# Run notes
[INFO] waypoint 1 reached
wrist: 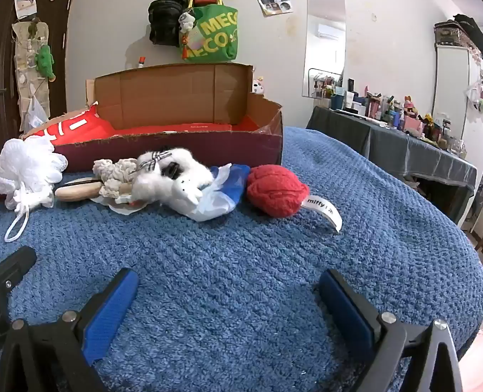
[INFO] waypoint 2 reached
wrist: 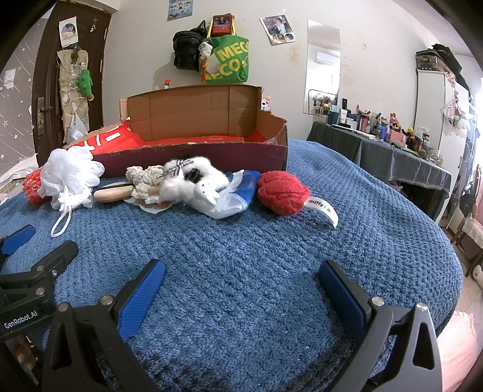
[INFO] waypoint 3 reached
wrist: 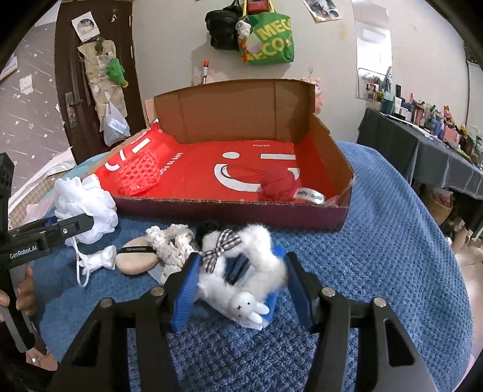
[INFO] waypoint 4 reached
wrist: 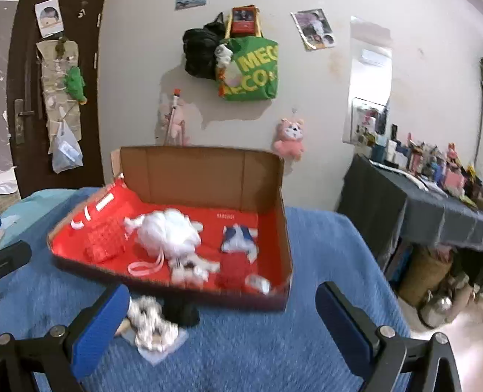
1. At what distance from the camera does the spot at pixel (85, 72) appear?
114.0 cm
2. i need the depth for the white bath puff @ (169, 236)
29.1 cm
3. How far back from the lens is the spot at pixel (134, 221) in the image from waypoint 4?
38.7 cm
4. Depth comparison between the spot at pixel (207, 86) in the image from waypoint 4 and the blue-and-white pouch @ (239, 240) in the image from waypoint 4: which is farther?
the spot at pixel (207, 86) in the image from waypoint 4
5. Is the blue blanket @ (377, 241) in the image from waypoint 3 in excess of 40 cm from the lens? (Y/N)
N
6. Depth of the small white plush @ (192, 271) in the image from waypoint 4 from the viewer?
29.1 cm
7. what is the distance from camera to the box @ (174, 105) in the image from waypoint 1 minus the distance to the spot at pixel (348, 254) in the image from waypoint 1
30.1 cm
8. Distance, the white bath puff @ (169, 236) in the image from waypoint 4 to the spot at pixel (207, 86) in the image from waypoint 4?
123.3 cm
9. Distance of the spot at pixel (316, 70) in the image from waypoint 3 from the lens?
89.7 cm
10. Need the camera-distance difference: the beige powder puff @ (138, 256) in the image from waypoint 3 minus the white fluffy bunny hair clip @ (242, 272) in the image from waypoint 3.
4.5 cm
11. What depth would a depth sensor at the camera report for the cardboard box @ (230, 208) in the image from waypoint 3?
16.9 cm
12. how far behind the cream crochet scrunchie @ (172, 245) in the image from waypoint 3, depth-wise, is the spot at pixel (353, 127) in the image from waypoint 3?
92.5 cm
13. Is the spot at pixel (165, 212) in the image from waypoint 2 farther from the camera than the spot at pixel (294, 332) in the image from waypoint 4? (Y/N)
N
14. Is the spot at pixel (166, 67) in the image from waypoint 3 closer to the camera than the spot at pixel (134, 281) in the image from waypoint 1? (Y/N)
N
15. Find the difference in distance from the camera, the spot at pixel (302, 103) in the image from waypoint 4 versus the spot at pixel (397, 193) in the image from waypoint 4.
48.2 cm
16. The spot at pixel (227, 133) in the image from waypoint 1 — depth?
21.0 cm
